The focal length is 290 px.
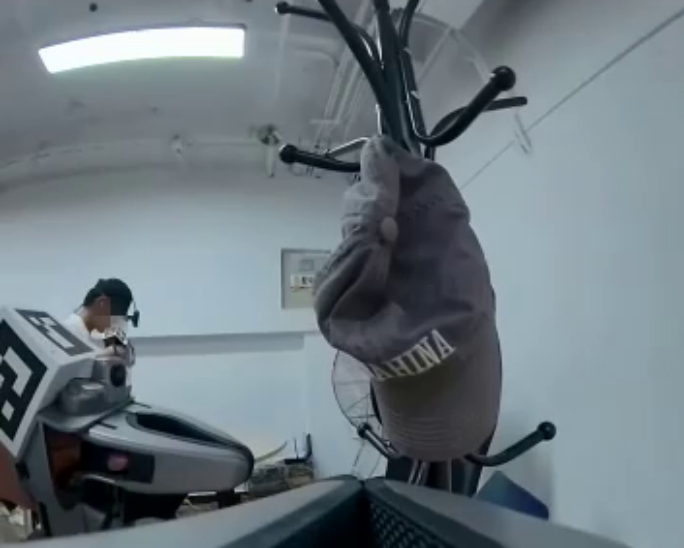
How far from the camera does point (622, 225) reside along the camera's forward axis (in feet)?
2.527

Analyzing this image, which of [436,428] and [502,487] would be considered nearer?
[436,428]

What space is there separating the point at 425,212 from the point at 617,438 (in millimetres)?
1117

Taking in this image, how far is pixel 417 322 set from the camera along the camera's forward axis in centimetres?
18.0

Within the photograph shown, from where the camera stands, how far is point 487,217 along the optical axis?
146.0cm

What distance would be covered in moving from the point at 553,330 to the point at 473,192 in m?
0.902

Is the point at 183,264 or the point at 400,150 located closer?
the point at 400,150

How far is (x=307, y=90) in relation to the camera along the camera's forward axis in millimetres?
2239

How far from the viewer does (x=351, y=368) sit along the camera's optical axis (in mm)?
1802

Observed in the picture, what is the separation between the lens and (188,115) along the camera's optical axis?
90.71 inches

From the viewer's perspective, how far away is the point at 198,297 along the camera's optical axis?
2429 mm

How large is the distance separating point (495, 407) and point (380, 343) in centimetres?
13.3

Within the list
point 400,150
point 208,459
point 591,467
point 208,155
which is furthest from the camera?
point 208,155

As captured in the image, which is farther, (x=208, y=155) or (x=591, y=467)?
(x=208, y=155)

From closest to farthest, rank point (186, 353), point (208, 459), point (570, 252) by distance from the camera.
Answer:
point (208, 459), point (570, 252), point (186, 353)

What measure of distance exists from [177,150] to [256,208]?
905 millimetres

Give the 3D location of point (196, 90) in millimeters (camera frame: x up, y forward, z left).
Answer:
(1476, 2116, 1133)

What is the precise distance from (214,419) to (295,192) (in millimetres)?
2198

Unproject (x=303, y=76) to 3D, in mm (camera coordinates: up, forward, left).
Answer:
(1519, 2135, 310)

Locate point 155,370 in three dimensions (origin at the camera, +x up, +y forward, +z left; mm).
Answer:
(-760, 2229, 1625)

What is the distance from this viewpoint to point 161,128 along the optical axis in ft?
7.725

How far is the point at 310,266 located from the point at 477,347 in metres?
2.499

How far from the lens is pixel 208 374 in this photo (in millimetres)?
2302
